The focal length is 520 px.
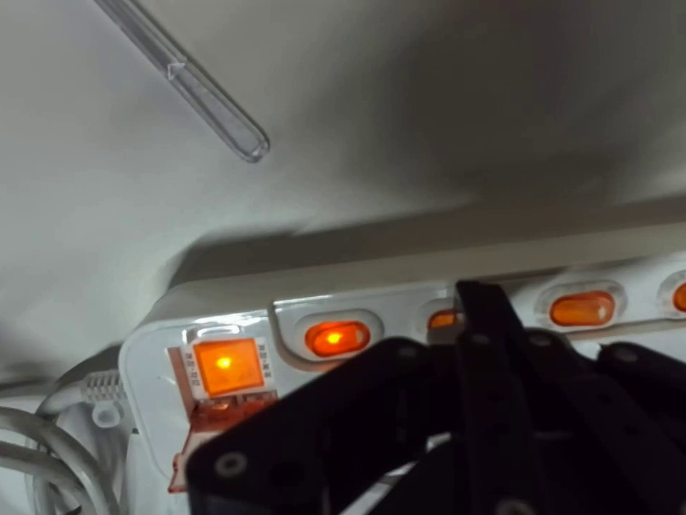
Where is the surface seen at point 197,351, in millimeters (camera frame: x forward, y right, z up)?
(184, -49, -32)

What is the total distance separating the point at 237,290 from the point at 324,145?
62mm

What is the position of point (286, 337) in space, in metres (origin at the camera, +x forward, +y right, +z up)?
(0.182, -0.019, -0.027)

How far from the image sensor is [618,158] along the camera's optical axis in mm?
192

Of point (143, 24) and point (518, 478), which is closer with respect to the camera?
point (518, 478)

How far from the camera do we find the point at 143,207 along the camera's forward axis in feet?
0.672

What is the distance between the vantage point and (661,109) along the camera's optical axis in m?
0.186

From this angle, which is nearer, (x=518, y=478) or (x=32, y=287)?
(x=518, y=478)

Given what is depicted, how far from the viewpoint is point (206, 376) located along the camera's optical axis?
18.8cm

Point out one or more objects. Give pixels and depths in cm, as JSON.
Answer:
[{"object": "square main switch", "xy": [228, 367], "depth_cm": 18.6}]

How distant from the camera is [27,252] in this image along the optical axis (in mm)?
212

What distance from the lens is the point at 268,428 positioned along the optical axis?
95 millimetres

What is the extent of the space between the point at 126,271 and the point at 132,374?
0.047 meters

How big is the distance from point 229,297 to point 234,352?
0.065ft

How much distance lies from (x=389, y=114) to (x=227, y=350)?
0.332 feet

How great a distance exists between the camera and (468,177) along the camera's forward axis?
19.7 centimetres

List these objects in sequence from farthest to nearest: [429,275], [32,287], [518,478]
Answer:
[32,287] → [429,275] → [518,478]

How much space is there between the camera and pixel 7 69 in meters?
0.189
